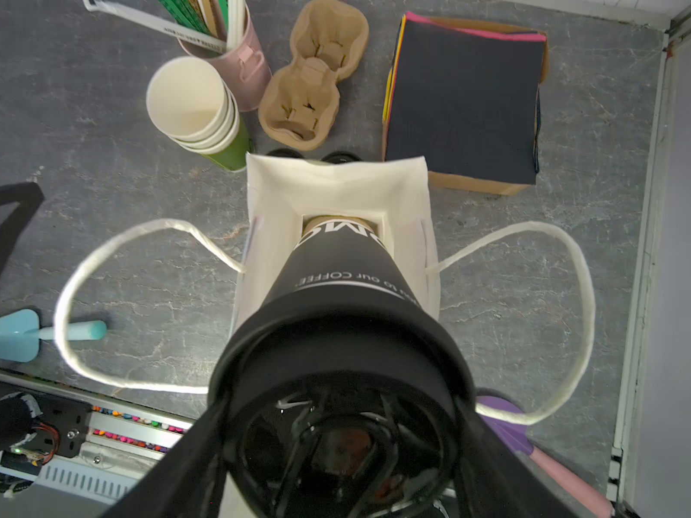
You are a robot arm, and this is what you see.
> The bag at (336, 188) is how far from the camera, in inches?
7.6 inches
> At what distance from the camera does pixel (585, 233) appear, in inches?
17.5 inches
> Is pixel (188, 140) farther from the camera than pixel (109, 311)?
no
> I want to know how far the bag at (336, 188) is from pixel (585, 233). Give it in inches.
17.5 inches
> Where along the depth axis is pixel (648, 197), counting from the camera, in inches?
17.7 inches
